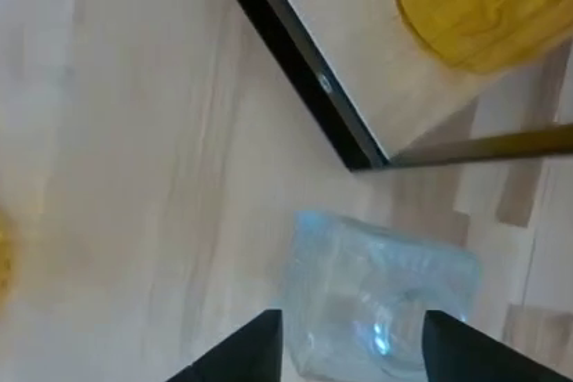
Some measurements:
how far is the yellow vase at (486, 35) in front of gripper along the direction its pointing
about 6.0 centimeters
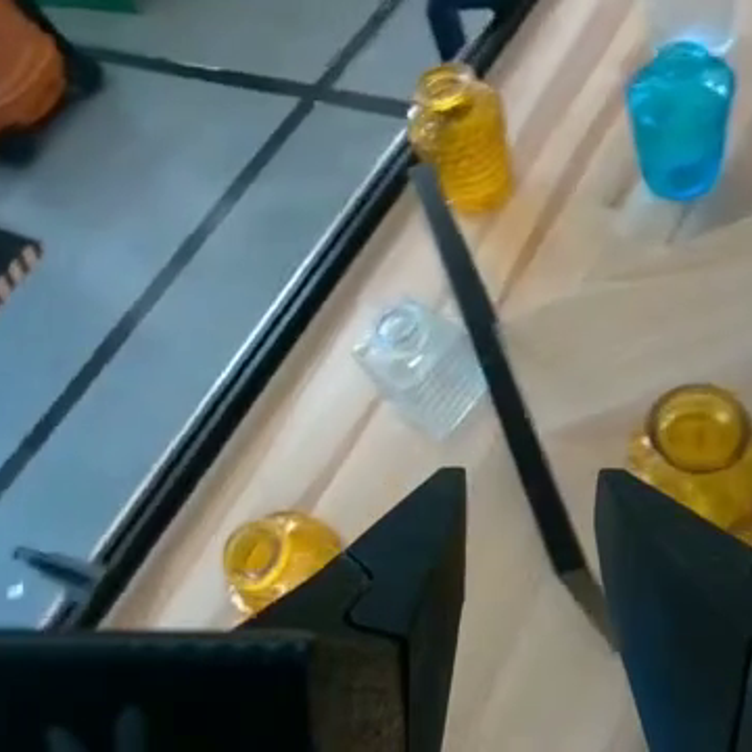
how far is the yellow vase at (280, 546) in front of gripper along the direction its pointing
about 19.0 centimeters
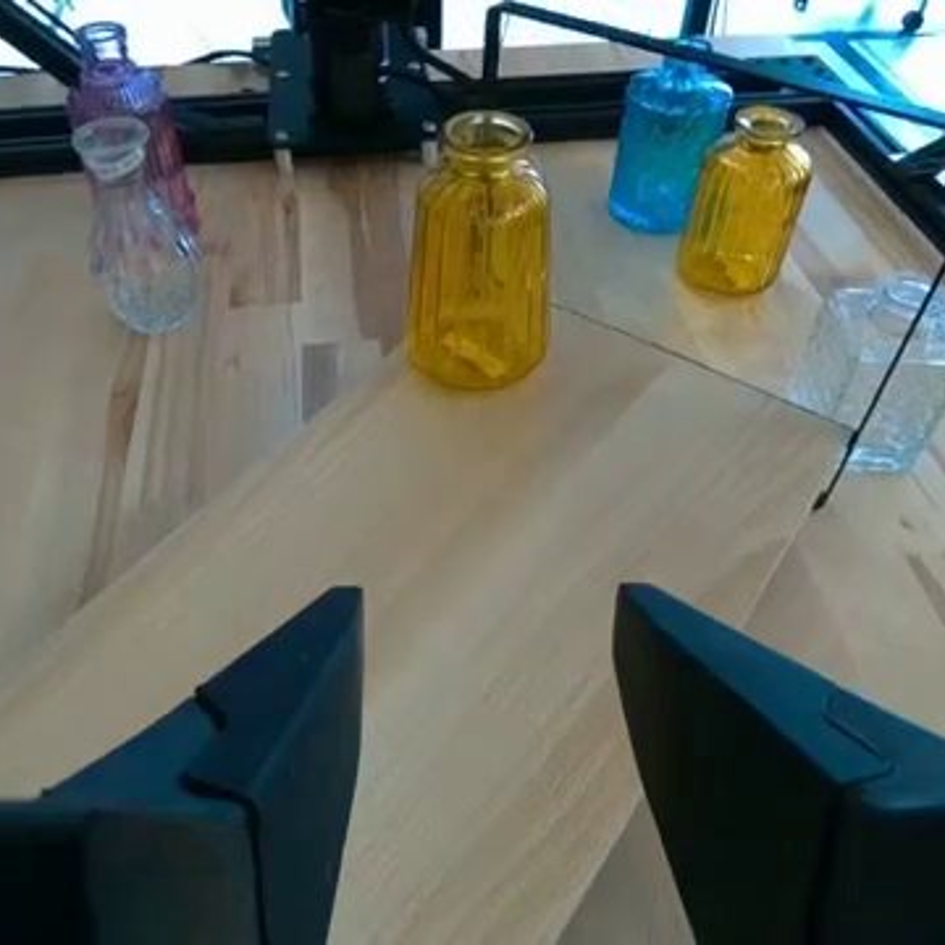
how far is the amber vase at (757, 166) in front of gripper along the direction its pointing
about 39.9 centimeters
